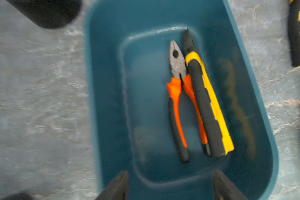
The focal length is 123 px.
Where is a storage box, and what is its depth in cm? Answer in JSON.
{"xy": [104, 94], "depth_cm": 14.4}
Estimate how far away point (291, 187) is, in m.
0.17
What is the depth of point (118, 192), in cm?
8.2
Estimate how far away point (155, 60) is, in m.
0.20
